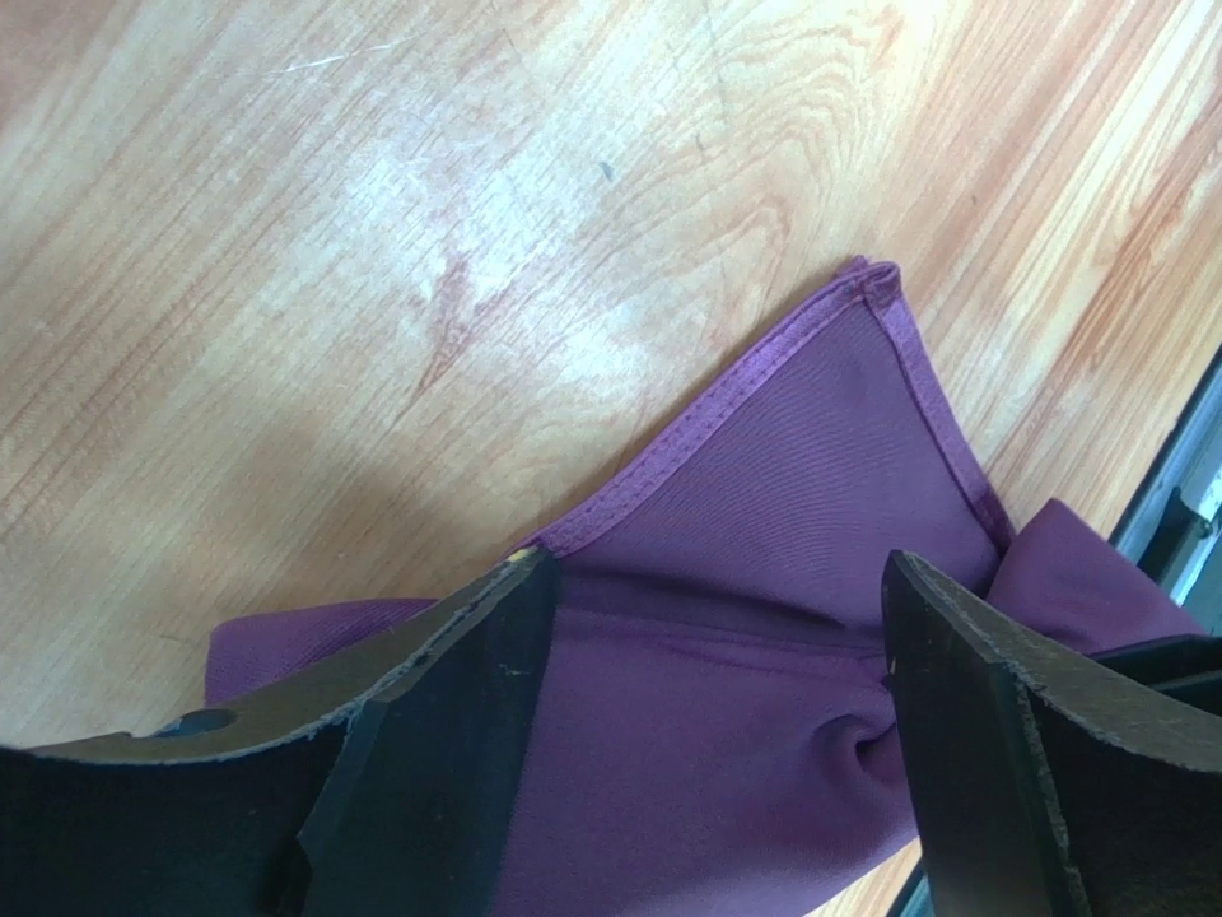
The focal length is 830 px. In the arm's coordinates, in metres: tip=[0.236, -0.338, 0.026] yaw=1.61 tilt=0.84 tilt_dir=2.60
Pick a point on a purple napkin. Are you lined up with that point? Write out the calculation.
Purple napkin: pixel (710, 797)
Where the gripper would land, going straight down: (657, 542)
Gap right in the image ≈ 0.011 m
Gap up in the image ≈ -0.059 m
Image right, in the arm's axes = (cos(yaw), sin(yaw)) = (cos(1.61), sin(1.61)) = (-0.039, 0.999)
Image up, in the arm's axes = (-sin(yaw), cos(yaw)) = (-0.999, -0.039)
Move = gap right × image right + gap up × image up = 0.011 × (-0.039, 0.999) + (-0.059) × (-0.999, -0.039) = (0.059, 0.013) m
Goal = tip + move = (0.236, -0.338) + (0.059, 0.013) = (0.295, -0.325) m
Length of the move = √(0.059² + 0.013²) = 0.060 m
Lined up (within 0.02 m)? 0.060 ≥ 0.02, so no
